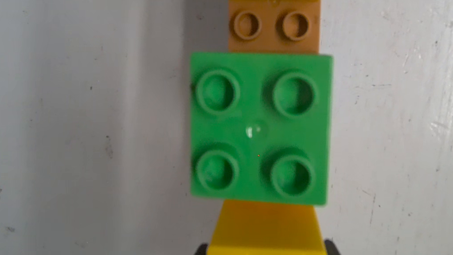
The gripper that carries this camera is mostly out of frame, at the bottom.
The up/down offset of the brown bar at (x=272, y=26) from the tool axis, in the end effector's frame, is 0.06 m up.
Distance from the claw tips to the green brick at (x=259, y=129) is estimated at 0.04 m.
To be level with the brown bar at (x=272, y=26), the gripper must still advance 0.02 m.
